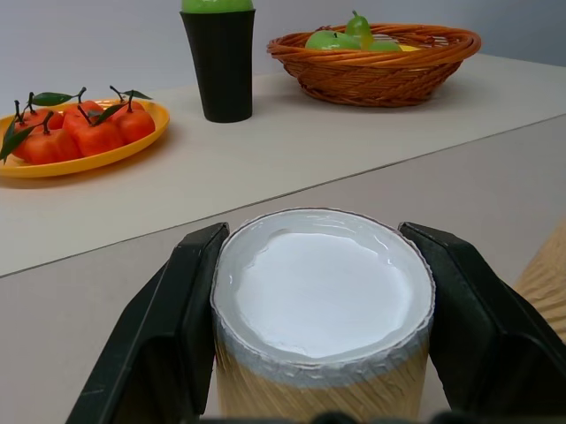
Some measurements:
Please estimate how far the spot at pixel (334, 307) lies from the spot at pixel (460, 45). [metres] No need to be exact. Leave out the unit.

0.42

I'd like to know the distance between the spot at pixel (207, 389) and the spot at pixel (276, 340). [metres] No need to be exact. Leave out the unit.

0.02

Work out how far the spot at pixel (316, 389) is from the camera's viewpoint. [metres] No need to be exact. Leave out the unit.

0.06

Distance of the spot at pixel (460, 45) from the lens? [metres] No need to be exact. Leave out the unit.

0.38

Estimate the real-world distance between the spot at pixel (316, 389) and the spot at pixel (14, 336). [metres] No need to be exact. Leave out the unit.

0.18

